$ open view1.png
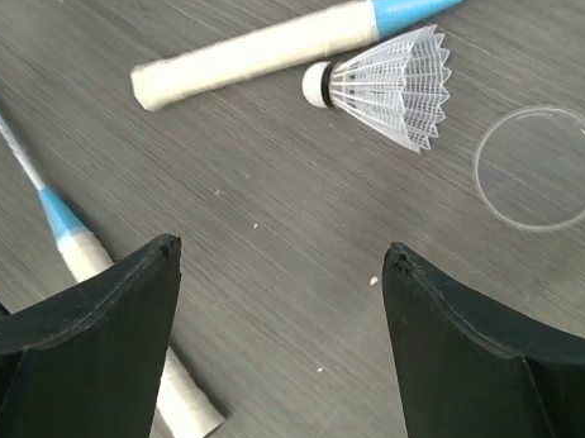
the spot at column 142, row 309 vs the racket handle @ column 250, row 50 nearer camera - The spot at column 142, row 309
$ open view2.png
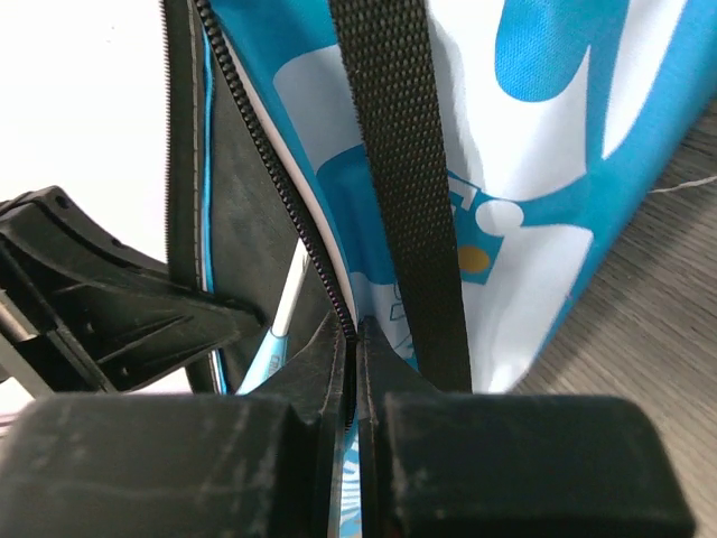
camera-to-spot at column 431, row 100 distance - 12.3 centimetres
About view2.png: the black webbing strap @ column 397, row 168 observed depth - 12.9 centimetres
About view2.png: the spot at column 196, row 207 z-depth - 20.6 centimetres
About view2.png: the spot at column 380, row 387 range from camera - 8.2 centimetres
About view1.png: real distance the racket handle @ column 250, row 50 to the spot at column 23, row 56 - 20.8 centimetres
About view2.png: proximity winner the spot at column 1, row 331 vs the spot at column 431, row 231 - The spot at column 431, row 231
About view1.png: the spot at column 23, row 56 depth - 37.9 centimetres
